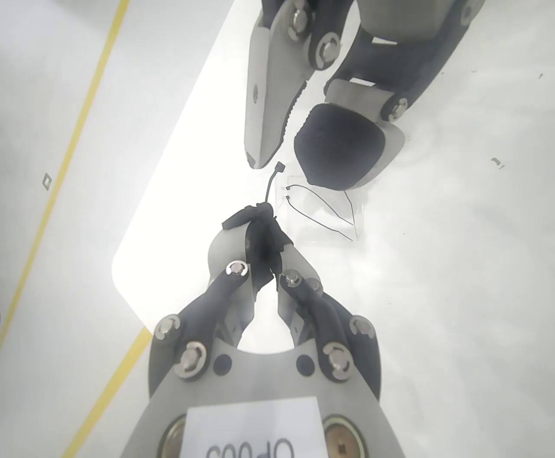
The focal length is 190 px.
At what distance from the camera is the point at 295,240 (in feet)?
0.849

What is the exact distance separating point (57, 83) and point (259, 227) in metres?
2.981

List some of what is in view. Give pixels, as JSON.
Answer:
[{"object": "clear plastic tray", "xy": [359, 213]}, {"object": "thin black plastic zip tie", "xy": [280, 167]}]

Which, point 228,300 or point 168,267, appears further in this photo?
point 168,267

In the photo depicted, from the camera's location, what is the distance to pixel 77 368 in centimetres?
172.1

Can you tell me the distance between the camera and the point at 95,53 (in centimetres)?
166.9

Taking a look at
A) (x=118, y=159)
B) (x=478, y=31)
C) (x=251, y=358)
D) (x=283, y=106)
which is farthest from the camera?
(x=118, y=159)

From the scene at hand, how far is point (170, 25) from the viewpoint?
137.3 cm

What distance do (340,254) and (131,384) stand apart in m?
2.032

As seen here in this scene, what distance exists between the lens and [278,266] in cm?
10.7

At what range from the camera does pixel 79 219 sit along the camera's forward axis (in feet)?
5.667

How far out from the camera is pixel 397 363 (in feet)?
0.713

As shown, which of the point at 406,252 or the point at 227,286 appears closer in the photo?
the point at 227,286

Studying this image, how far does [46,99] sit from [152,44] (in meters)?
1.401

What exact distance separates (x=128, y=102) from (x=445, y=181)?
2.069 meters

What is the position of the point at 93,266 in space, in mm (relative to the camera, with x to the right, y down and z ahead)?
(-1486, 333, 1655)

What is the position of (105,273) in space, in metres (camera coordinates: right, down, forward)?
(-1.335, 0.381, 1.594)

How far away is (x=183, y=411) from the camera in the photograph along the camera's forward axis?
5.1cm
